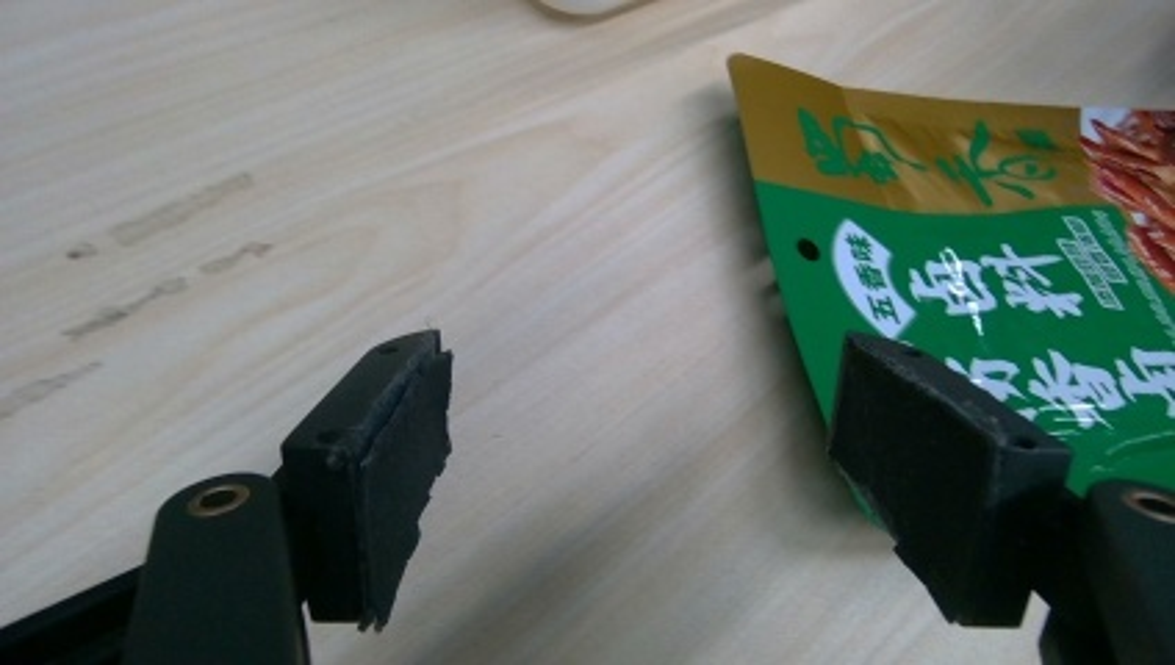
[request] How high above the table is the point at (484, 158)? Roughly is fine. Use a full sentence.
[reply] Relative to the table, the height of the point at (484, 158) is 0 mm.
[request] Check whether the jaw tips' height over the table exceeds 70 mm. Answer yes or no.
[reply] No.
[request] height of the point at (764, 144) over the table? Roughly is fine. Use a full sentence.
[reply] Measured up from the table, the point at (764, 144) is at 16 mm.
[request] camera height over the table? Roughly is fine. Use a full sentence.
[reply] The camera is 146 mm above the table.
